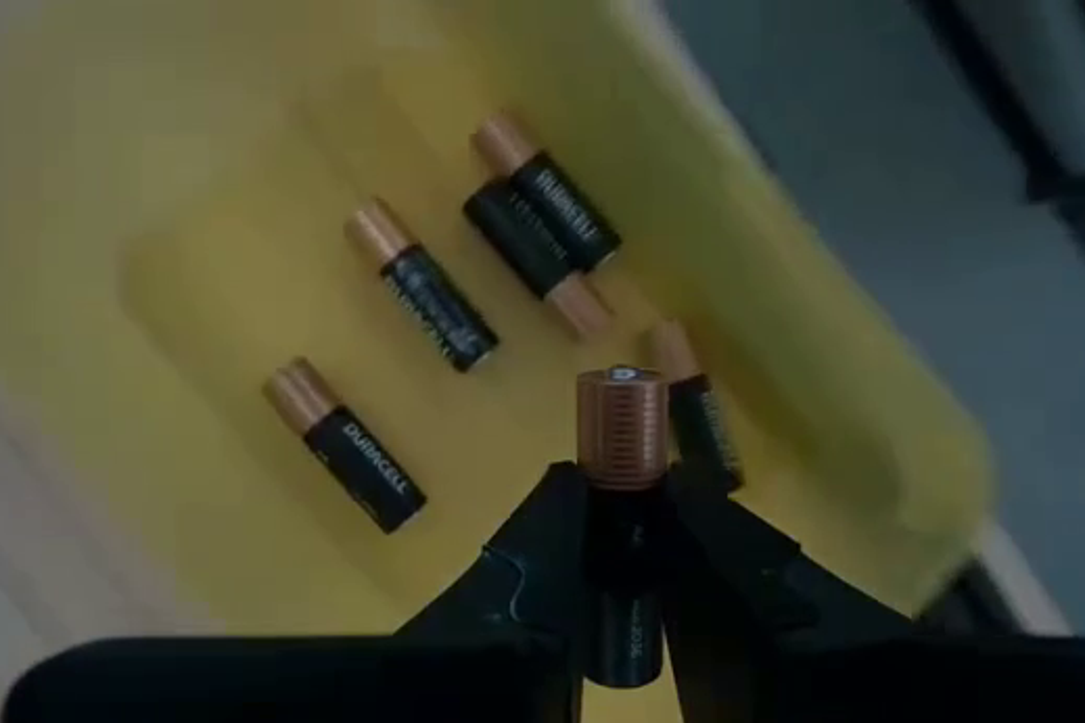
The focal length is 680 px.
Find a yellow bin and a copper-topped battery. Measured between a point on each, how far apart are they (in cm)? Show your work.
Yellow bin: at (132, 155), depth ≈ 17.6 cm
Copper-topped battery: at (619, 393), depth ≈ 9.9 cm
Difference in the image plane ≈ 13.4 cm
Depth difference = 17.6 - 9.9 = 7.7 cm
Total distance = √(difference in the image plane² + depth difference²) = √(13.4² + 7.7²) = 15.5 cm
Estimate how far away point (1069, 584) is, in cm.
109.7
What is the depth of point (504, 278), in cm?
18.6
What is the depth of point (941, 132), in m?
1.146
